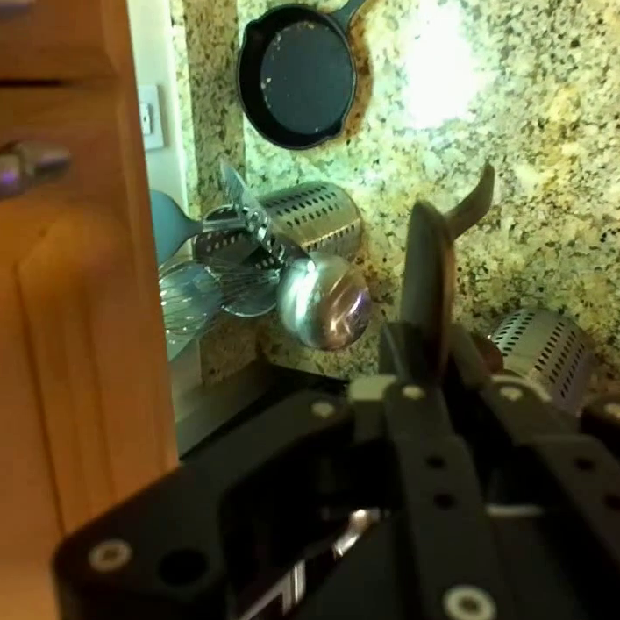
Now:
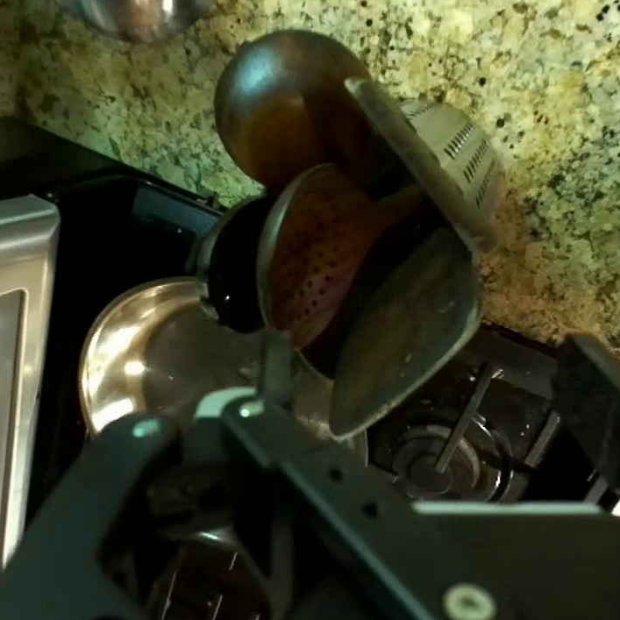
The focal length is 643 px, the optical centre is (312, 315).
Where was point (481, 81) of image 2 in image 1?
[540, 289]
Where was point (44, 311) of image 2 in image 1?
hidden
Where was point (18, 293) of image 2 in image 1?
hidden
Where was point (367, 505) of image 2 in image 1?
on the gripper
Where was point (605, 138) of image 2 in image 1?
out of view
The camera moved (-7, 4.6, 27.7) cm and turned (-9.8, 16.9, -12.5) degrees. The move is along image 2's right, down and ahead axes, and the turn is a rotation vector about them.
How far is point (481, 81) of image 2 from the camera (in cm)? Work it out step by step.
In image 1: (540, 289)
Lens distortion: small
With the camera's turn undone = (540, 289) rotated by (9.8, -16.9, 12.5) degrees = (356, 210)
Shift in y = 210 - 81 = 129 px
Pixels from centre = 210 - 315 = -105 px
Depth = (focal length * move down - pixels from centre * move ahead) / shift = (643 * 4.6 - (-105) * 27.7) / 129 = (2957.8 - (-2908.5)) / 129 = 5866.3 / 129 = 45.5 cm
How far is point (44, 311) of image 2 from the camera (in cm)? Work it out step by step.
In image 1: hidden, so can't triangulate
Depth by eye: about 51.0 cm
